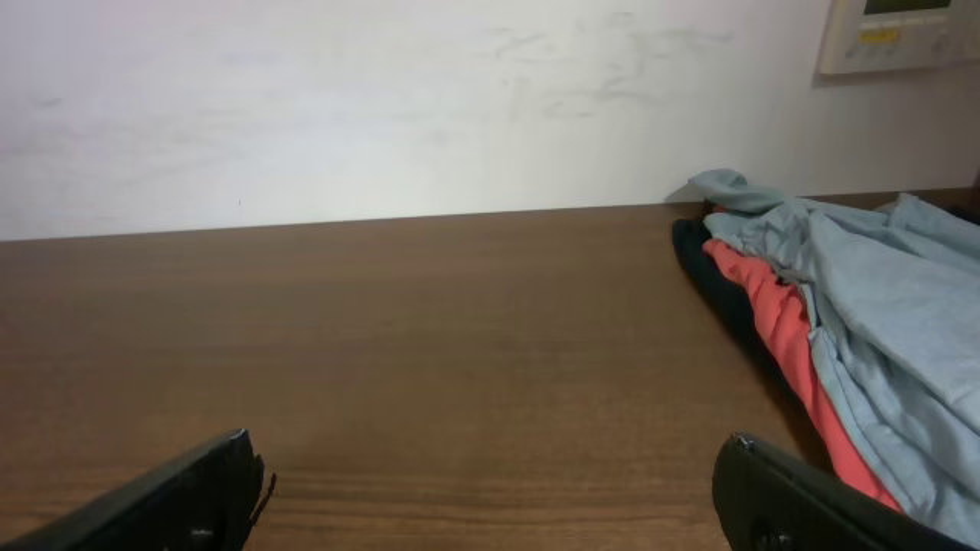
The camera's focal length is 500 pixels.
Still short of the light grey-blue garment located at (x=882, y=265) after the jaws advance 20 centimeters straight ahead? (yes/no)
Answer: yes
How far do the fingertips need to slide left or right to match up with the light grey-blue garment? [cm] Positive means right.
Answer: +27.8
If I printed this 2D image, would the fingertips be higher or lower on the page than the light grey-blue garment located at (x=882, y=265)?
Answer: lower
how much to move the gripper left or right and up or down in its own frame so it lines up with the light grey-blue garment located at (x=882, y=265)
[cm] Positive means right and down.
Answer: (+27.8, +6.7)
